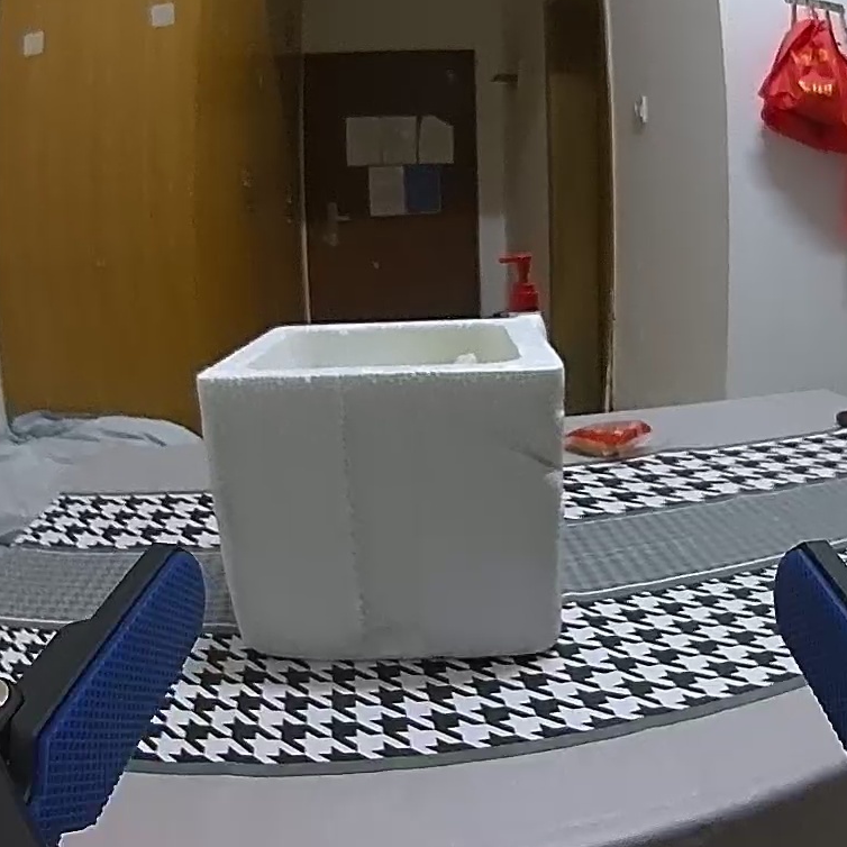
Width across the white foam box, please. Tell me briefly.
About 17.2 cm across.
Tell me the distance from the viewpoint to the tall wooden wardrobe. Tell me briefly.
138.7 cm from the camera.
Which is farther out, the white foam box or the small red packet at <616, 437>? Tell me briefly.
It's the small red packet.
